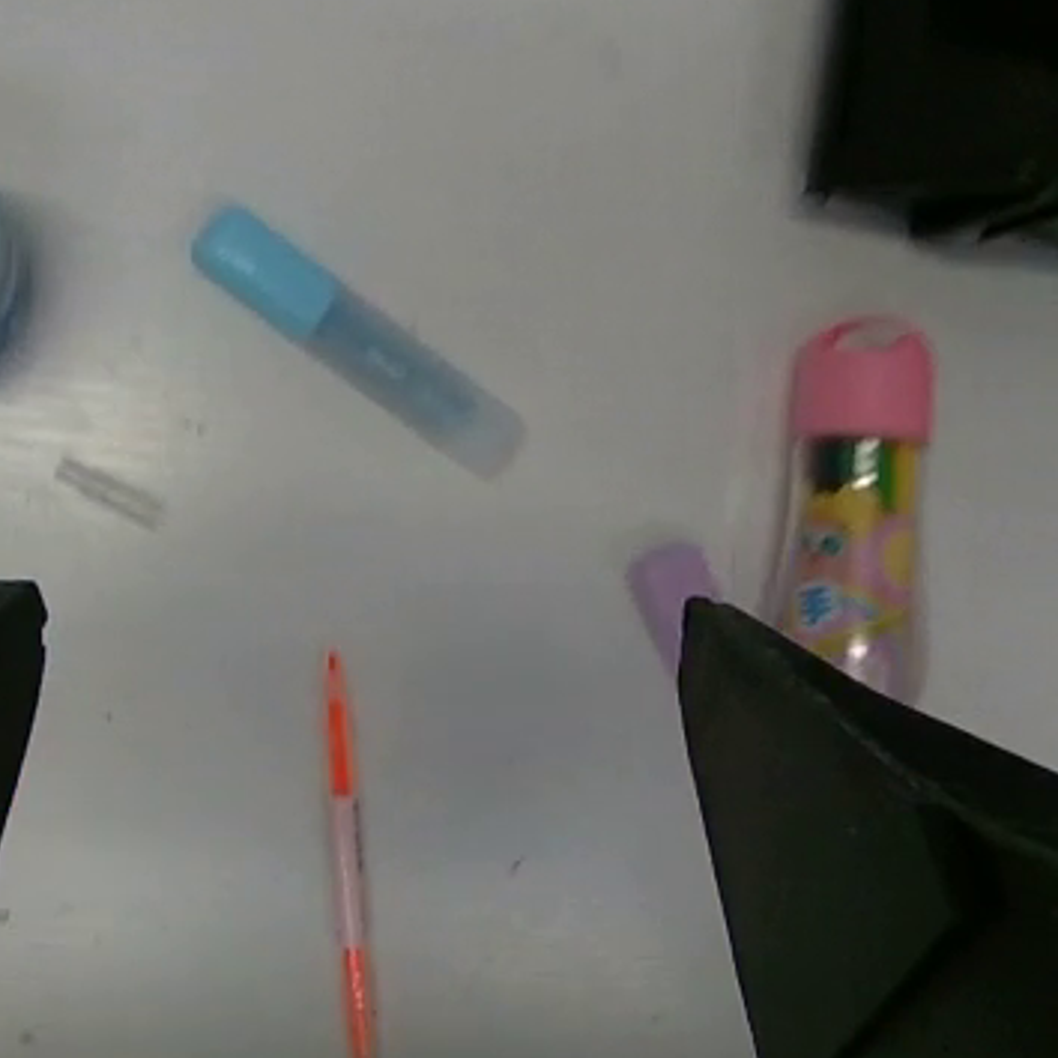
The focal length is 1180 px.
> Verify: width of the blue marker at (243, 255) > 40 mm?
No
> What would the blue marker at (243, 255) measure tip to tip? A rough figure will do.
118 mm
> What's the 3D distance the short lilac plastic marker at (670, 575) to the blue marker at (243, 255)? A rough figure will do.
168 mm
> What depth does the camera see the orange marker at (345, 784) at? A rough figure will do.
372 mm
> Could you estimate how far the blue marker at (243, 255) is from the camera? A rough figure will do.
354 mm
